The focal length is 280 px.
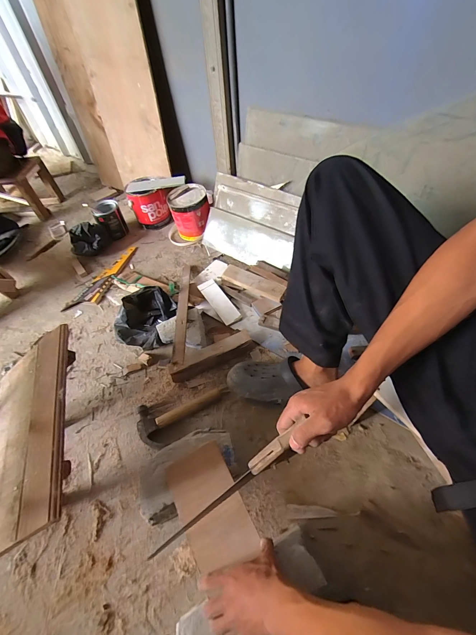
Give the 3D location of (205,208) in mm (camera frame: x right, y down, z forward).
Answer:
(-123, -412, 1051)

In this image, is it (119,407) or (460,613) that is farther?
(119,407)

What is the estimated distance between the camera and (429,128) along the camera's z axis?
24.57 inches

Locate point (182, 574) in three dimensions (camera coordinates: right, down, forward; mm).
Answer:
(-104, 483, 522)

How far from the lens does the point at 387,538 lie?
53.1cm

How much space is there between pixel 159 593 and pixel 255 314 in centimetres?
66.3

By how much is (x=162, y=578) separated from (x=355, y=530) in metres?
0.380

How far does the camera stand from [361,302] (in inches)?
16.90

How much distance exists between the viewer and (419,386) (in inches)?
15.09

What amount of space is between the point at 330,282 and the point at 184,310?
448 millimetres

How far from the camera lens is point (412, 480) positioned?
588 mm

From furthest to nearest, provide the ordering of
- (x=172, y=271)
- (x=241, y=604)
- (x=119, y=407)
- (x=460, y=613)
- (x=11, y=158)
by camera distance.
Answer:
(x=11, y=158) → (x=172, y=271) → (x=119, y=407) → (x=460, y=613) → (x=241, y=604)

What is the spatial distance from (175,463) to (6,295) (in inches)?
34.61

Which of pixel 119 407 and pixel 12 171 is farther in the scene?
pixel 12 171

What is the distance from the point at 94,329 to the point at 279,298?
0.591 metres

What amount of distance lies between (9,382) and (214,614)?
0.565 metres

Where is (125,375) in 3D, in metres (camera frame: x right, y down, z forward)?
(-0.316, 0.164, 0.778)

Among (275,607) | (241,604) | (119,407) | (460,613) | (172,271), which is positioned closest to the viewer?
(275,607)

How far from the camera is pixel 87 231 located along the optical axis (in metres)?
1.017

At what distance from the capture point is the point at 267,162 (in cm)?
90.8

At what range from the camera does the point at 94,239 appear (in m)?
1.040

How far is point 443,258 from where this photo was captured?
34.3 cm

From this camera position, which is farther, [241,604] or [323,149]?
[323,149]
